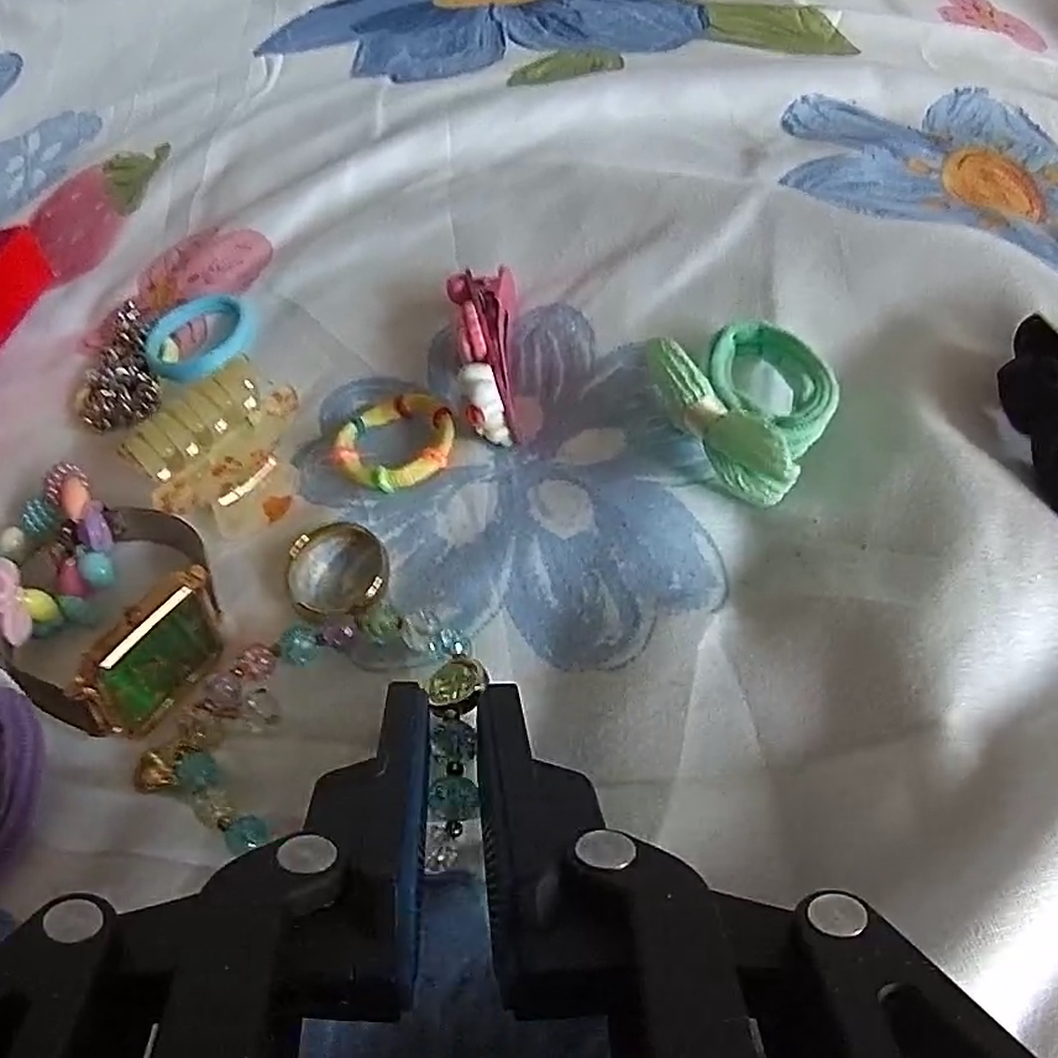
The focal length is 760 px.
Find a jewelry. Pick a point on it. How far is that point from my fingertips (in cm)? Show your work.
Where the fingertips would meet: at (448, 716), depth: about 12.9 cm
Jewelry: at (430, 460), depth: about 17.5 cm
Ahead = object depth - fingertip depth = 17.5 - 12.9 = 4.6 cm
Right of the fingertips: about -0.4 cm
Down from the fingertips: about -4.7 cm
Total distance = sqrt(ahead^2 + right^2 + down^2) = sqrt(4.6^2 + (-0.4)^2 + (-4.7)^2) = 6.6 cm
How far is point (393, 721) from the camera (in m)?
0.11
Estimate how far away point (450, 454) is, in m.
0.18
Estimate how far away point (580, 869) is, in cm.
7.5
